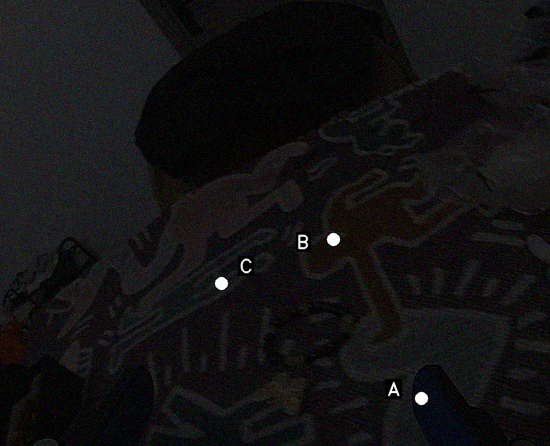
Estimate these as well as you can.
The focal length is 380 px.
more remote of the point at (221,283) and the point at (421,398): the point at (221,283)
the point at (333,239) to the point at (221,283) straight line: 12.4 cm
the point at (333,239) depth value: 34.1 cm
